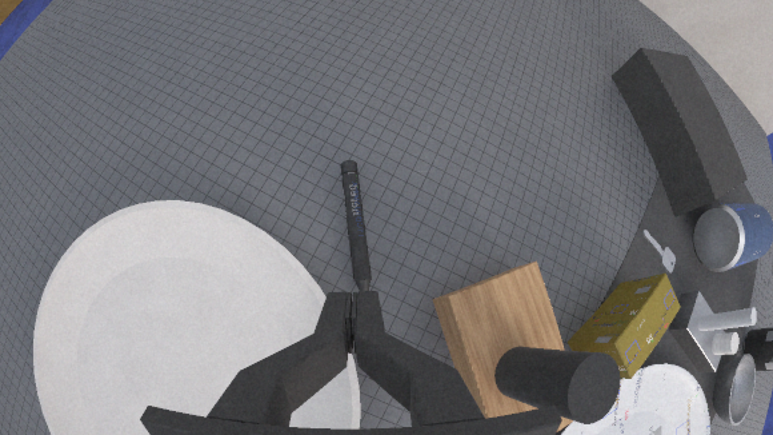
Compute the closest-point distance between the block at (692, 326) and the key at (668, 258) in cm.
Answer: 2.8 cm
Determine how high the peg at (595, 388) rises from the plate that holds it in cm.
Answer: 6.6 cm
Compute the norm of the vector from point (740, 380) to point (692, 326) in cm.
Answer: 16.9 cm
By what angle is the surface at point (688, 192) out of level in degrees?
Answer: 90°
